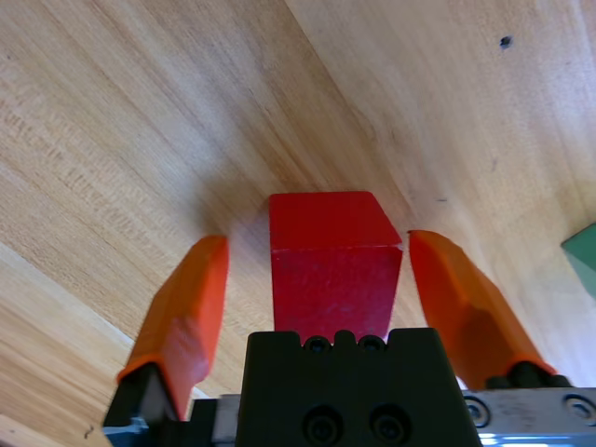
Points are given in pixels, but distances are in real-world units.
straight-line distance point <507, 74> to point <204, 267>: 12.3 cm
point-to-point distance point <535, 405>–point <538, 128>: 10.7 cm
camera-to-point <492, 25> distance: 11.9 cm
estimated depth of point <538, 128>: 13.7 cm
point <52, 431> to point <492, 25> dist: 28.1 cm
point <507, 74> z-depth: 12.6 cm
